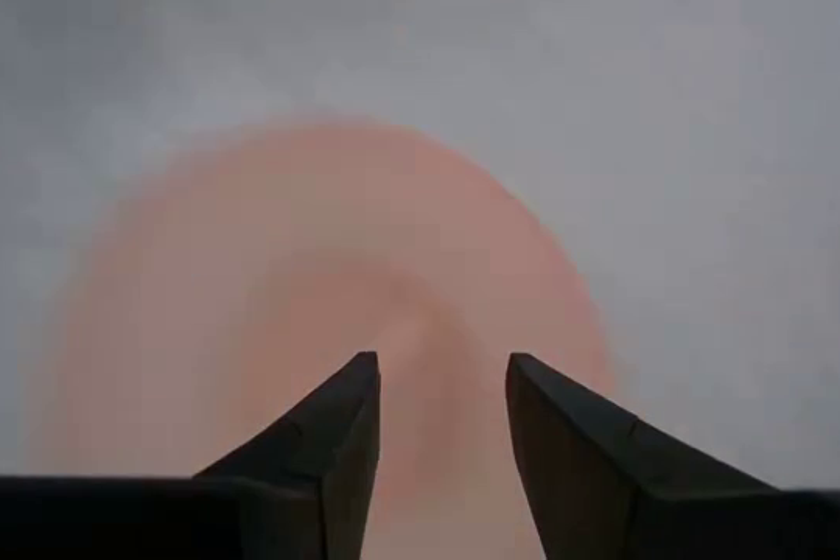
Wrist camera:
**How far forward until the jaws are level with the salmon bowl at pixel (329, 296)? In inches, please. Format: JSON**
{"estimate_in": 3.9}

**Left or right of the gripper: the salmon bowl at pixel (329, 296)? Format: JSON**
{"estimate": "left"}

